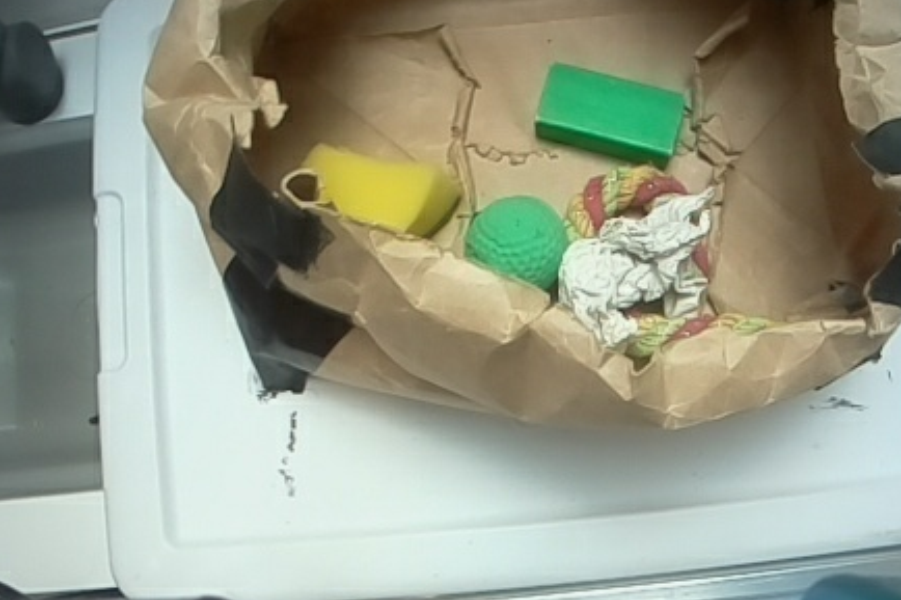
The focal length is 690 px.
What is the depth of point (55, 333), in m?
0.34
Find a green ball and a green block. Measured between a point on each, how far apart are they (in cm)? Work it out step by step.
Green ball: pixel (517, 239), depth ≈ 26.7 cm
Green block: pixel (611, 111), depth ≈ 29.2 cm
Offset across the image ≈ 7.4 cm
Depth offset = 29.2 - 26.7 = 2.5 cm
Total distance = sqrt(offset across the image^2 + depth offset^2) = sqrt(7.4^2 + 2.5^2) = 7.8 cm
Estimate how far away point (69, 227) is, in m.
0.34
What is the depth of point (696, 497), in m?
0.29
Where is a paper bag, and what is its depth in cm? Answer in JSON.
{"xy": [397, 337], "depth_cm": 20.8}
